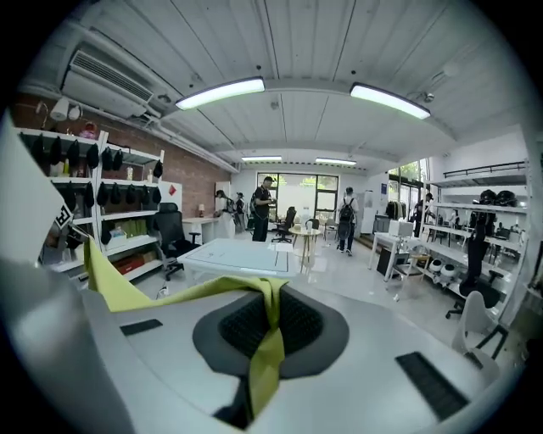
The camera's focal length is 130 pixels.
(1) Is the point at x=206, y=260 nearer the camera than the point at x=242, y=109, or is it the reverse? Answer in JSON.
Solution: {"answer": "point at x=206, y=260"}
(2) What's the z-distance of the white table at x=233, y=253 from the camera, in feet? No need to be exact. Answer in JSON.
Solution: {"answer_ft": 4}
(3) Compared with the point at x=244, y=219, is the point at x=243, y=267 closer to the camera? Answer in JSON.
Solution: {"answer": true}
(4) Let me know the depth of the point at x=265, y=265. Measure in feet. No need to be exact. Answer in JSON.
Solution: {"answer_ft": 3}
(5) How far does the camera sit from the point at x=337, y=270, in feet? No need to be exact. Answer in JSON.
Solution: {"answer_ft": 9}
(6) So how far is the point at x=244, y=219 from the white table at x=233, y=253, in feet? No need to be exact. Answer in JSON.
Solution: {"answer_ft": 19}
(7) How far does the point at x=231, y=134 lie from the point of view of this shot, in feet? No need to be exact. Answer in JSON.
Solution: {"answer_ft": 12}
